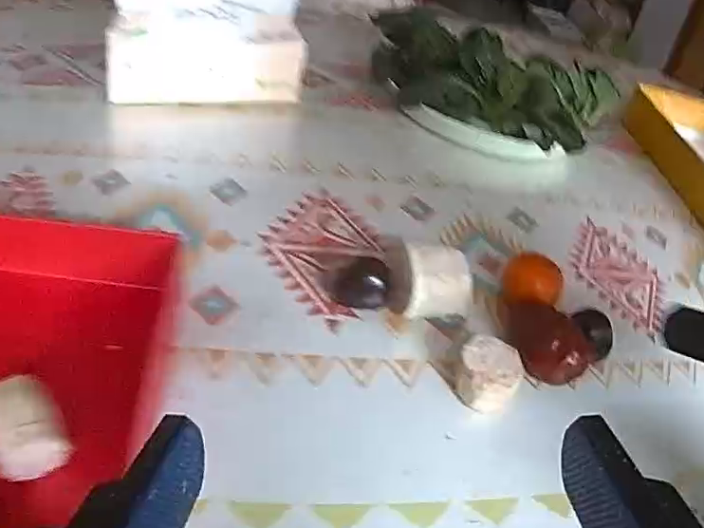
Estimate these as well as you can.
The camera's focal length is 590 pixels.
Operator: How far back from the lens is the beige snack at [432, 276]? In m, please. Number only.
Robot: 0.267
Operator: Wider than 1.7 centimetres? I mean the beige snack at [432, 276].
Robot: Yes
